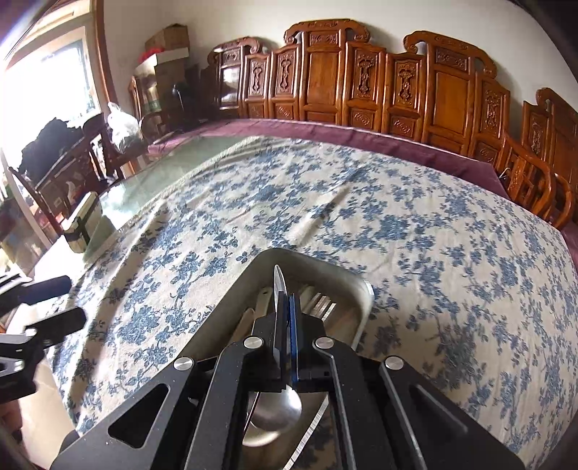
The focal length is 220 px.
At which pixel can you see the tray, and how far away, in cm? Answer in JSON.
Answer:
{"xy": [325, 267], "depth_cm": 21.7}

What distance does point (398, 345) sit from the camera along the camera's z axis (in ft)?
0.64

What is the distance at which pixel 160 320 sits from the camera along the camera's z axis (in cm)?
23.6

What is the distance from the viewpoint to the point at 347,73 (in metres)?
0.91

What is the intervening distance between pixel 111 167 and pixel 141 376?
1486 millimetres

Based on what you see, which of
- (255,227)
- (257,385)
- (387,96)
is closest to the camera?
(257,385)

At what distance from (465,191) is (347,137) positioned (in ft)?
2.09

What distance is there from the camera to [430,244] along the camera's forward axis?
0.29 m

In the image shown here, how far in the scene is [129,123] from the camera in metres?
1.23

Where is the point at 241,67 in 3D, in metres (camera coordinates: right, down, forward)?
(-0.323, -1.236, 1.168)

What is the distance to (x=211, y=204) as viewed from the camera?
40.5 centimetres

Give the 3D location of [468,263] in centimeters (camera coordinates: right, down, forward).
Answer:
(27.2, 2.9, 25.3)

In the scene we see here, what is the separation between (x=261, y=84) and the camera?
117.8 centimetres

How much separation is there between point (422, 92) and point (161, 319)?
1298 millimetres

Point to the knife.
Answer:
(280,285)

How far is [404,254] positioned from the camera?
28.0 cm

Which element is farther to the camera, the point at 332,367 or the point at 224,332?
the point at 224,332

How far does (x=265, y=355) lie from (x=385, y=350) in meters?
0.17
